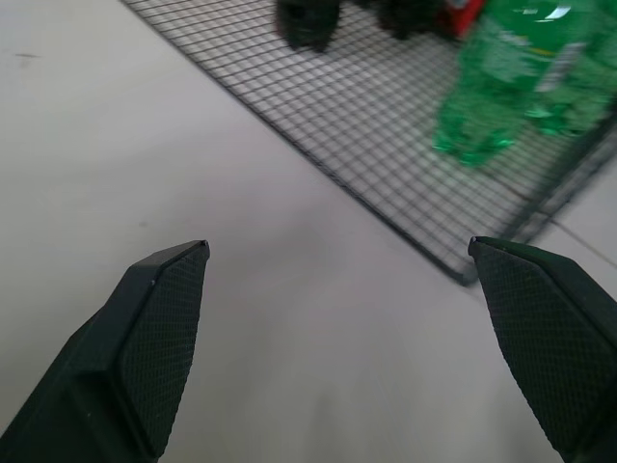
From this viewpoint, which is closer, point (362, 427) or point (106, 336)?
point (106, 336)

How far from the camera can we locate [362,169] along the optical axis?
26.2 cm

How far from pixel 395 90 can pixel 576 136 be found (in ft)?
0.556

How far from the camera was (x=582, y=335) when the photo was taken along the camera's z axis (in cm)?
6.2

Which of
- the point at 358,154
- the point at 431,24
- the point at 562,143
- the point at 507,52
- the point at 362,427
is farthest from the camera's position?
the point at 431,24

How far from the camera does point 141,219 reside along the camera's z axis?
0.652 feet

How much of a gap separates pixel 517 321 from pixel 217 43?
0.321 meters

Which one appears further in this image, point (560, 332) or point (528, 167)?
point (528, 167)

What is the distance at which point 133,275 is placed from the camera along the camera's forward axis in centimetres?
7.4

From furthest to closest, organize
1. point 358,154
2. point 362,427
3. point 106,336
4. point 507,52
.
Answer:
point 358,154 > point 507,52 > point 362,427 > point 106,336

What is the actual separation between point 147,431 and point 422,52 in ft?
1.355

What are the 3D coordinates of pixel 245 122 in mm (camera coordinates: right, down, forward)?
(-42, -75, 266)

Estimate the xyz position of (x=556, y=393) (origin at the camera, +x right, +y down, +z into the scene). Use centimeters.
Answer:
(4.6, 3.0, 6.9)

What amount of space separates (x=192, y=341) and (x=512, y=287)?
73 millimetres

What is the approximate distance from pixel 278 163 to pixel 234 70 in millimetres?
107

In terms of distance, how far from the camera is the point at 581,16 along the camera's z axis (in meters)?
0.208

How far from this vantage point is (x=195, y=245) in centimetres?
9.7

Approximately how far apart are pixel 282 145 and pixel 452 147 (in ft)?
0.423

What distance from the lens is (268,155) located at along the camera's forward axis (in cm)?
25.0

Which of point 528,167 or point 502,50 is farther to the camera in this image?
point 528,167

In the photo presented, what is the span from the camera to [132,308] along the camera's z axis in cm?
6.5

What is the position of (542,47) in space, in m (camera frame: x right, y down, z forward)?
(0.136, -0.104, 0.216)

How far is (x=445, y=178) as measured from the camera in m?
0.274
